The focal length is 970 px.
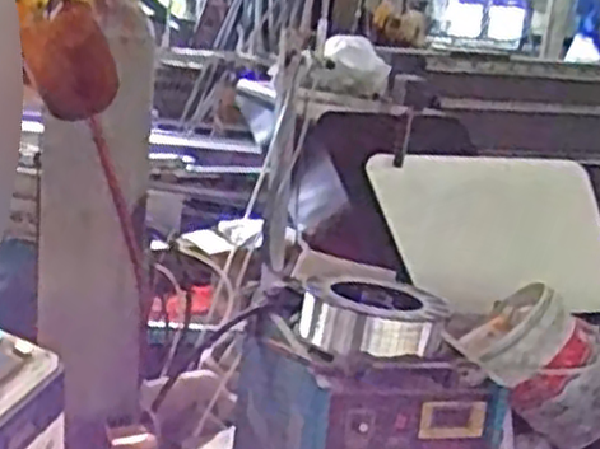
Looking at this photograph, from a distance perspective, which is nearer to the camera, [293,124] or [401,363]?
[401,363]

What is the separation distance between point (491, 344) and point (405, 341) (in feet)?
2.538

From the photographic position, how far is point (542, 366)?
2.481 metres

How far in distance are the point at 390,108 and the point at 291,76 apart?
30.9 centimetres

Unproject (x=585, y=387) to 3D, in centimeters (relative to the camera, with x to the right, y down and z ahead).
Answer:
(72.4, 41.4, 249.0)

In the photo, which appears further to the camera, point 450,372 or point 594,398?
point 594,398

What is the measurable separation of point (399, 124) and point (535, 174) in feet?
1.581

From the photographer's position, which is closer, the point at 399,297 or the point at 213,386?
the point at 399,297

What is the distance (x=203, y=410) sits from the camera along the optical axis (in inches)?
100.54

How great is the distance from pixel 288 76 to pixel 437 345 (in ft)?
3.710

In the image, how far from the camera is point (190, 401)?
8.403 feet

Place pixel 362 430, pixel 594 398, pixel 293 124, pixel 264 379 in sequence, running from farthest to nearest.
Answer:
1. pixel 293 124
2. pixel 594 398
3. pixel 264 379
4. pixel 362 430

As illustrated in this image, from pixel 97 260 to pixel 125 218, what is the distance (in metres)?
0.140

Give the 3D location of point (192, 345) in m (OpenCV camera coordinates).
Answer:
(-0.309, 0.349, 2.781)

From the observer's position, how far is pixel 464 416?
181.7 centimetres

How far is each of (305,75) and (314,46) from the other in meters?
0.121

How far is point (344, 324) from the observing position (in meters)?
1.861

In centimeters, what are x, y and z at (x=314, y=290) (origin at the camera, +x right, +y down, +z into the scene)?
(2.7, 13.0, 190.9)

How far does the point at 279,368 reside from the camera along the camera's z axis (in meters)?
1.891

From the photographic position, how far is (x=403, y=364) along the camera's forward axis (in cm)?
177.1

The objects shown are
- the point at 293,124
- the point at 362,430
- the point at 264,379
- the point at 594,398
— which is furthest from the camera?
the point at 293,124

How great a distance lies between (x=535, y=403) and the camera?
2.573m

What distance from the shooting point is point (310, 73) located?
2.726 meters
